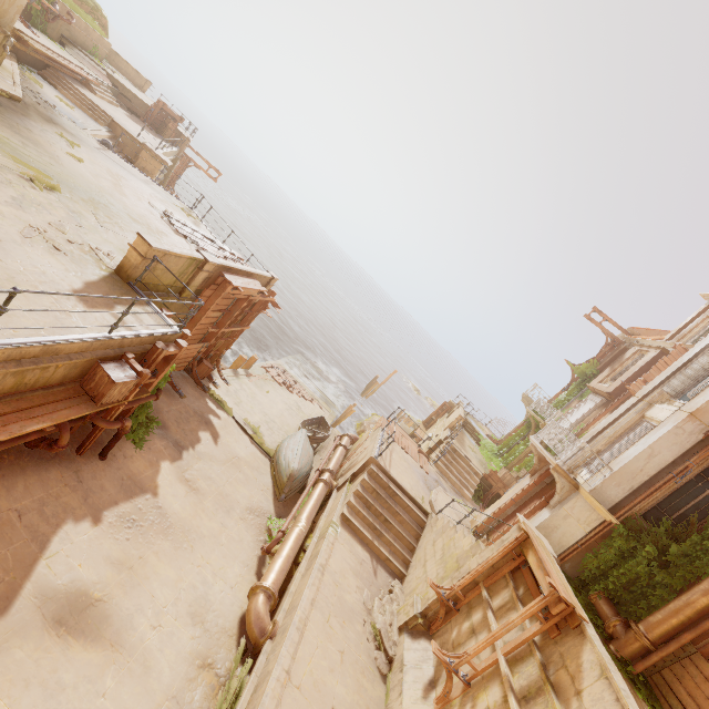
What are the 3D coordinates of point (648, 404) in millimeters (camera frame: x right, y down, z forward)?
(10903, 1868, 13141)

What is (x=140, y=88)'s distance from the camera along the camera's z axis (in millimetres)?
30250

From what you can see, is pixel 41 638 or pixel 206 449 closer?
pixel 41 638

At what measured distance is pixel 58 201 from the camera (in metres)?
9.31

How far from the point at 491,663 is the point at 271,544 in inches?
234

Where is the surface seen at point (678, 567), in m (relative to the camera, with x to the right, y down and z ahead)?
(8.98, 5.91, 9.82)

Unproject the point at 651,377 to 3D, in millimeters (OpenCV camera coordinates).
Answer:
(15444, 1179, 18406)

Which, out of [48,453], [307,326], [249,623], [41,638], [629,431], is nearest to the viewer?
[41,638]

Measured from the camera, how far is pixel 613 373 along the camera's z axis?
76.4 ft

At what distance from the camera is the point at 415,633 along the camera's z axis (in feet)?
29.1

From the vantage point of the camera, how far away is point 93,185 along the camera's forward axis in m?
11.9

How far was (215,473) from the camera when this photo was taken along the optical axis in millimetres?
11453

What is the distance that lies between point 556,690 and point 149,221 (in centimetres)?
1688

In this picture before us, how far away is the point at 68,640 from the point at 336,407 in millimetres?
27861

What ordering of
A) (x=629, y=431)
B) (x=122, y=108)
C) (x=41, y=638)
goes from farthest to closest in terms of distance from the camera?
1. (x=122, y=108)
2. (x=629, y=431)
3. (x=41, y=638)

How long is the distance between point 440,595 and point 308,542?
4.35 meters

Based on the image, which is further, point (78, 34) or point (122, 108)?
point (122, 108)

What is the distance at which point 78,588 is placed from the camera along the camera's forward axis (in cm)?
616

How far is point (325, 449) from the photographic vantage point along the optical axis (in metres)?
18.8

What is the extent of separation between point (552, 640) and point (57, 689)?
7.96 meters

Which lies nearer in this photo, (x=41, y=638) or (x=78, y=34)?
(x=41, y=638)

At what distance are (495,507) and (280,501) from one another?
29.5ft

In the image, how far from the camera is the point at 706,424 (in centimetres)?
1062
